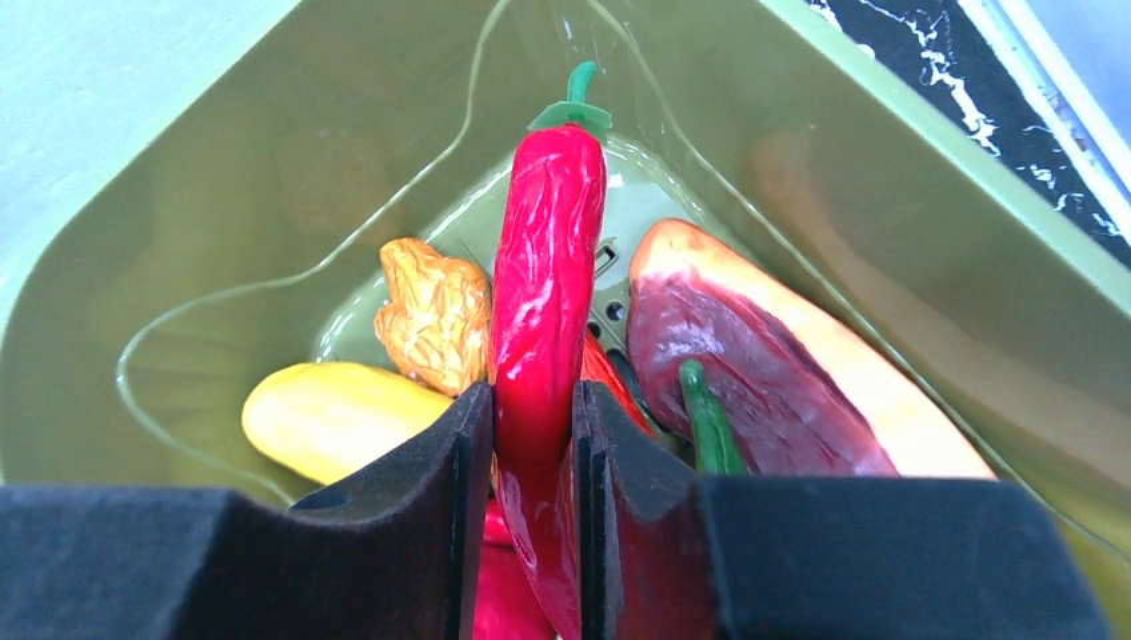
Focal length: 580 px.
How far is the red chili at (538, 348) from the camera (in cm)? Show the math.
Actual size: about 2.2 cm
Opposite edges: (491, 346), (582, 351)
Size in the image = sqrt((582 - 491)^2 + (351 - 346)^2) = 91 px
Distance = focal length * actual size / size in the image = 580 * 2.2 / 91 = 14.0 cm
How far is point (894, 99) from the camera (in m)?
0.14
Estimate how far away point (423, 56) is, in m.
0.23
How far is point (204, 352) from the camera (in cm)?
25.6
